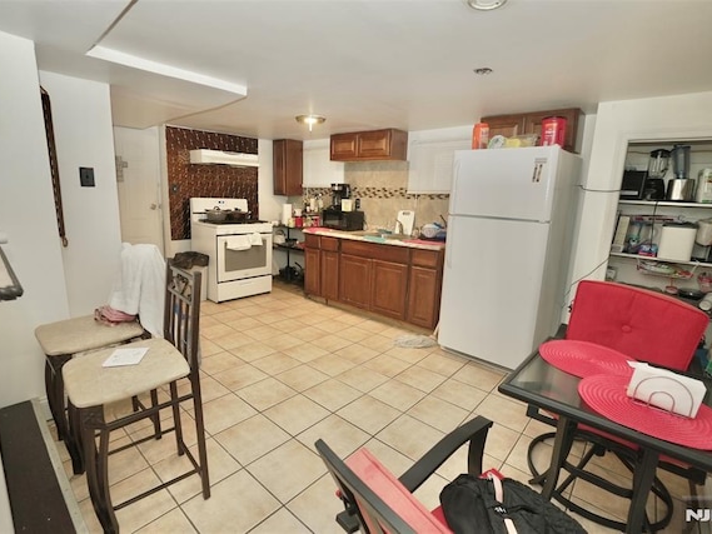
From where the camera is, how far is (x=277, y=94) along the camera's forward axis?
2830 millimetres

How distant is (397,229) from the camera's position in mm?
4313

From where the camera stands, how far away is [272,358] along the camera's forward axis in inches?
120

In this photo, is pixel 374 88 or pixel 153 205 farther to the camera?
pixel 153 205

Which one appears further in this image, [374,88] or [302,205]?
[302,205]

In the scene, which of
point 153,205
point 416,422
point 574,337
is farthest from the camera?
point 153,205

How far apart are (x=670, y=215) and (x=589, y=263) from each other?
752 mm

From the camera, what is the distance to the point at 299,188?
211 inches

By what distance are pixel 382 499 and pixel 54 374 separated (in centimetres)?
179

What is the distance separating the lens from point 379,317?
4004 millimetres

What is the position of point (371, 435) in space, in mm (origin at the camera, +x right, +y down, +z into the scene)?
(89, 992, 2122)

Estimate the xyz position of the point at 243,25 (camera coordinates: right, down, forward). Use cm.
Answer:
(-52, -113, 169)

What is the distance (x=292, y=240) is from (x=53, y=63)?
139 inches

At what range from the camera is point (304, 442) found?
6.75 feet

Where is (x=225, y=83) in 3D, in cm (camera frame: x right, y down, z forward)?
(-91, -129, 255)

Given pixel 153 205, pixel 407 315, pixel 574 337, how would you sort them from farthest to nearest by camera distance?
pixel 153 205 > pixel 407 315 > pixel 574 337

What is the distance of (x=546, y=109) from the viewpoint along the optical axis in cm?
285

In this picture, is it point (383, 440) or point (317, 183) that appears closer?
point (383, 440)

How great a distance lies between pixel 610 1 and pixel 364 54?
3.62ft

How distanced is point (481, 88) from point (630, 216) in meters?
1.68

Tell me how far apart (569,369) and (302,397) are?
1.69m

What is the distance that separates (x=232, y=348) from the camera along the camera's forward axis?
3198mm

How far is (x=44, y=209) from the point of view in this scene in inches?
80.9
